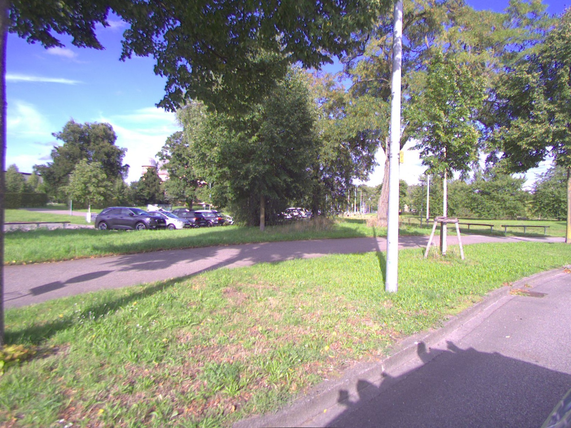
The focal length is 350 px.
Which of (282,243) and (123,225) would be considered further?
(123,225)

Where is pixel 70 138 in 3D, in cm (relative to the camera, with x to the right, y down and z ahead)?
(-3986, -1353, 6756)

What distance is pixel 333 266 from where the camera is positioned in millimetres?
8468

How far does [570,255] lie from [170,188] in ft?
212

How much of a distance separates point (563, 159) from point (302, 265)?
504 inches

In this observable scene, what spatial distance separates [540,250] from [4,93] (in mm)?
15496

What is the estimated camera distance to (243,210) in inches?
1043

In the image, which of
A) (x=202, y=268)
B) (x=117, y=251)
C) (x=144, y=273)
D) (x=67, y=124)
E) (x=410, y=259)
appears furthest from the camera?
(x=67, y=124)

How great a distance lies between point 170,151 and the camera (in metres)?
68.0

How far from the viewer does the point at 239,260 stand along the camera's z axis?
9.50 m

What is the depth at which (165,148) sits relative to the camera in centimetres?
7021

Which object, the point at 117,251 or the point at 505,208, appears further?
the point at 505,208

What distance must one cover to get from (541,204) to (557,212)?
2392mm

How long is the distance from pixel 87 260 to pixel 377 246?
9.53 meters

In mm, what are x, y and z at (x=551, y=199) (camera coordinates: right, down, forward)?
(40519, -2192, 52274)

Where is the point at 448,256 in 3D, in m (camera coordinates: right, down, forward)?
(4.51, 1.12, 9.60)

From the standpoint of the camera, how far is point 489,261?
373 inches

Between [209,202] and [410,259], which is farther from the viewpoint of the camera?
[209,202]

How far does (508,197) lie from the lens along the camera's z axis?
181ft

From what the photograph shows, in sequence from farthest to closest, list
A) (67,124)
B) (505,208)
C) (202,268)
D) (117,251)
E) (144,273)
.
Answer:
(67,124) → (505,208) → (117,251) → (202,268) → (144,273)

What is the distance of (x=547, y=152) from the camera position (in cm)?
1539

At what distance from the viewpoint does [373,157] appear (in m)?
23.9

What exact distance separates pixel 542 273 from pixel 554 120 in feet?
34.4
